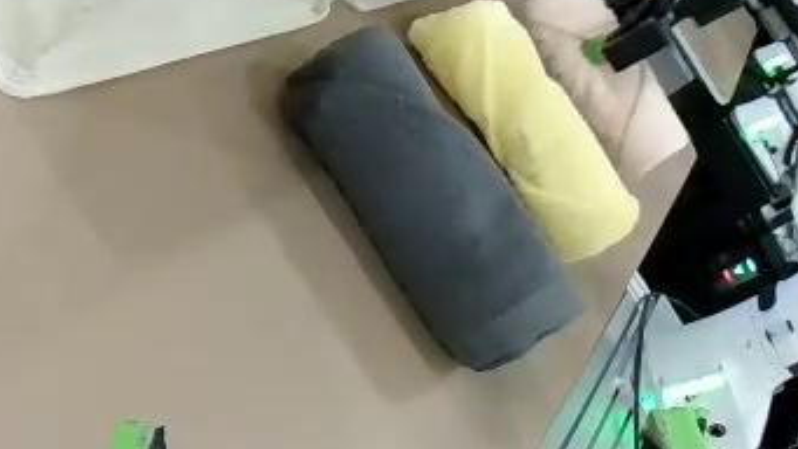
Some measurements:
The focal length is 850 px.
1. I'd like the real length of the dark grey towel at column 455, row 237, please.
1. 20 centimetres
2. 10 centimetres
1
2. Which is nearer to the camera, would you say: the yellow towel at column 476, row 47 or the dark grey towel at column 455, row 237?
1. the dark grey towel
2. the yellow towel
1
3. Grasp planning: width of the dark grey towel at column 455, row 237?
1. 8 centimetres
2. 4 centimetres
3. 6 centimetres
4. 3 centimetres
1
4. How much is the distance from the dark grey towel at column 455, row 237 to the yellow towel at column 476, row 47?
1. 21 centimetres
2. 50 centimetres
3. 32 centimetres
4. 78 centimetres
1
